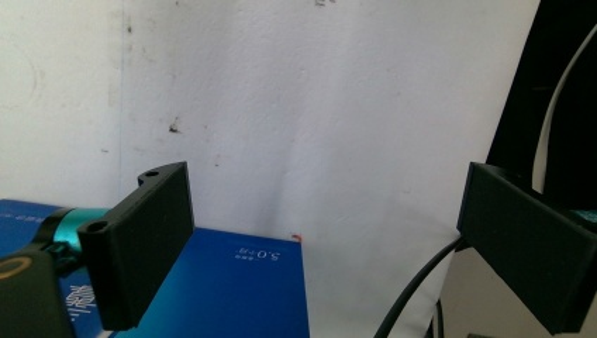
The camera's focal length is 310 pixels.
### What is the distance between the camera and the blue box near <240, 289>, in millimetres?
The depth is 193 mm.

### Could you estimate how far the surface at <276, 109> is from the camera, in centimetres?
Estimated at 23.5 cm.

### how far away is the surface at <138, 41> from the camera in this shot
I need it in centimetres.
Estimated at 21.7 cm.

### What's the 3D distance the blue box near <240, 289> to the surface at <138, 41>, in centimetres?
About 18.6 cm, straight-line.

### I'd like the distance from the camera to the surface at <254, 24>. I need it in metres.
Approximately 0.218 m.

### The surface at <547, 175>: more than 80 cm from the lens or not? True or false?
False

